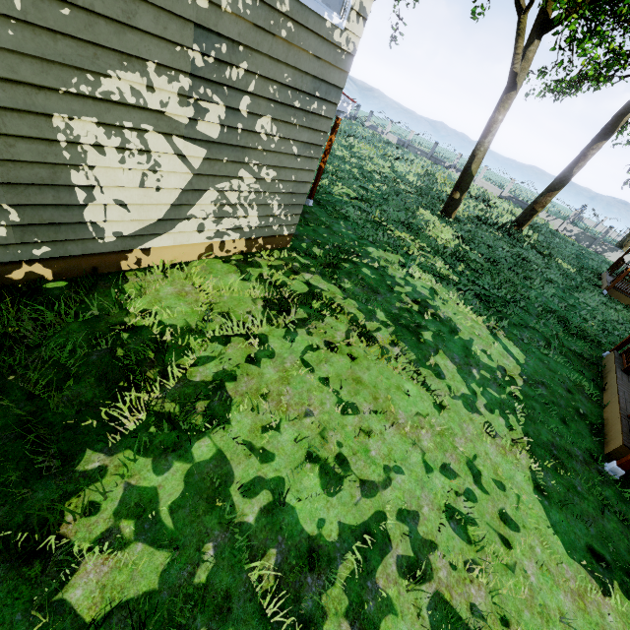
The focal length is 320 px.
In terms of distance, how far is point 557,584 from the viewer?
364cm

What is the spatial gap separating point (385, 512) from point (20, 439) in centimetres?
373

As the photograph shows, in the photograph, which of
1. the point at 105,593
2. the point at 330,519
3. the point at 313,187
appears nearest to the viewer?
the point at 105,593

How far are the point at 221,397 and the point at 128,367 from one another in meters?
1.17

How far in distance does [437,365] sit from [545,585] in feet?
10.9

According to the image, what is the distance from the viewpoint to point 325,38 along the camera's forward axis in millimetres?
4980

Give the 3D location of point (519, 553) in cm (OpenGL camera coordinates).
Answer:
(244, -285, -376)

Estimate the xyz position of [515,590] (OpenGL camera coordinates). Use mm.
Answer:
(2177, -2990, -3424)

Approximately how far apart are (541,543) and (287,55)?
755cm

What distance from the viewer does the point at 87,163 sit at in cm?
383

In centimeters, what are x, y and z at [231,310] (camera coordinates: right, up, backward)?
(-139, 7, -525)

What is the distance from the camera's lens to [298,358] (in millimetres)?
4949

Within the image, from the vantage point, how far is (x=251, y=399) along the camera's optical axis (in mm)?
4086

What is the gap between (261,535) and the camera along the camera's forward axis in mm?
2986

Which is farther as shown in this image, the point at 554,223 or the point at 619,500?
the point at 554,223

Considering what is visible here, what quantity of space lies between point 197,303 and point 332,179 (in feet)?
38.1

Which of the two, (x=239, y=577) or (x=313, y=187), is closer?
(x=239, y=577)

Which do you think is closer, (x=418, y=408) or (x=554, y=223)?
(x=418, y=408)

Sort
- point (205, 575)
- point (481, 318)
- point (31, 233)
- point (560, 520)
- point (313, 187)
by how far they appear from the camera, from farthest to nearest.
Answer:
point (313, 187) > point (481, 318) > point (560, 520) > point (31, 233) > point (205, 575)

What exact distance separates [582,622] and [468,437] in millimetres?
2137

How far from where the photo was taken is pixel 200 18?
3705 millimetres

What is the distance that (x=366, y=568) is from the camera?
121 inches

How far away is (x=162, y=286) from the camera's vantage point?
5109 mm
